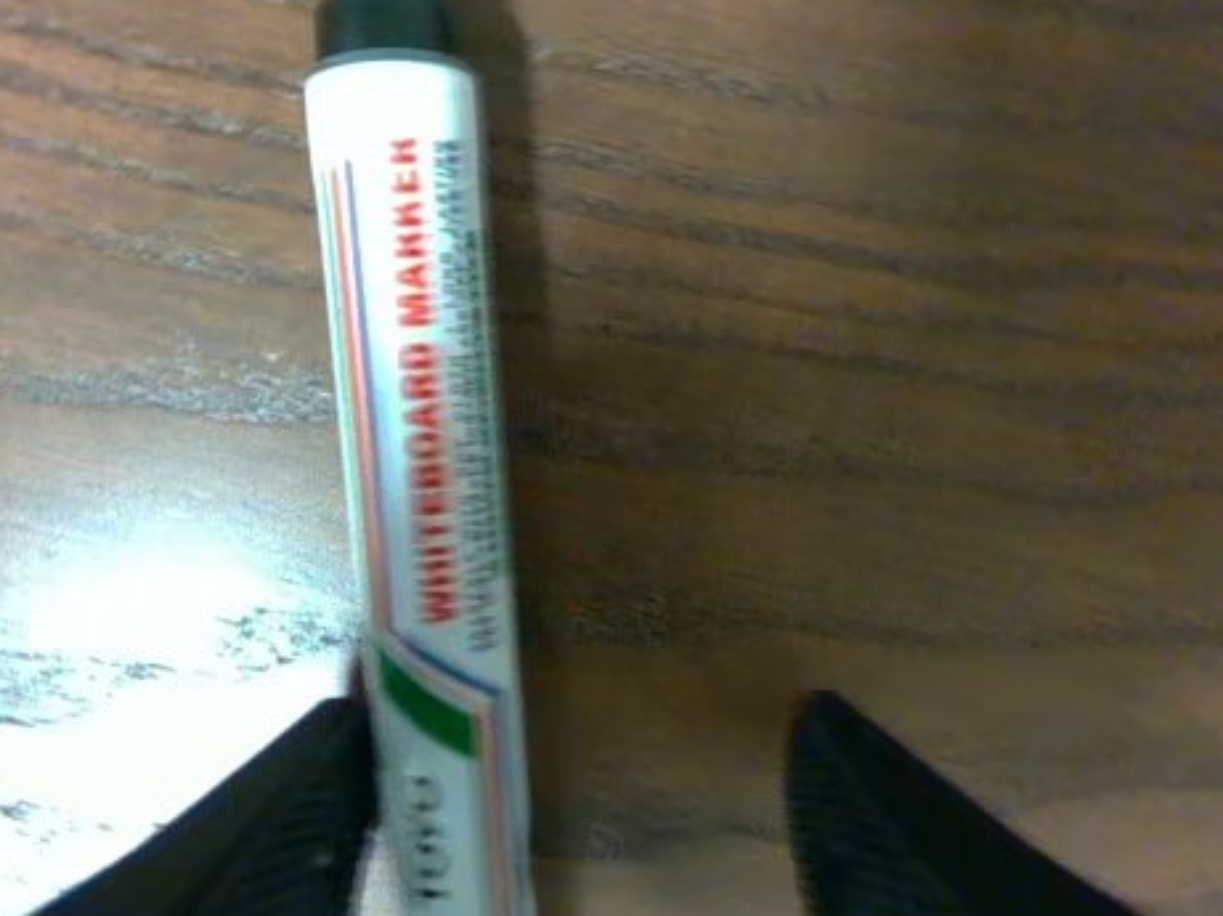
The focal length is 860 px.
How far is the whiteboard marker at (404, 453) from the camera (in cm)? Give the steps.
Real span ≈ 1.5 cm
Opposite edges: (345, 458), (501, 446)
Span in pixels = √((501 − 345)² + (458 − 446)²) = 156 px
Distance from the camera = focal length × real span ÷ span in pixels = 860 × 1.5 ÷ 156 = 8.3 cm
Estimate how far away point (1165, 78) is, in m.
0.095
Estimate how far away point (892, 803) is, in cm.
6.6
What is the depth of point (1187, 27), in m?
0.095
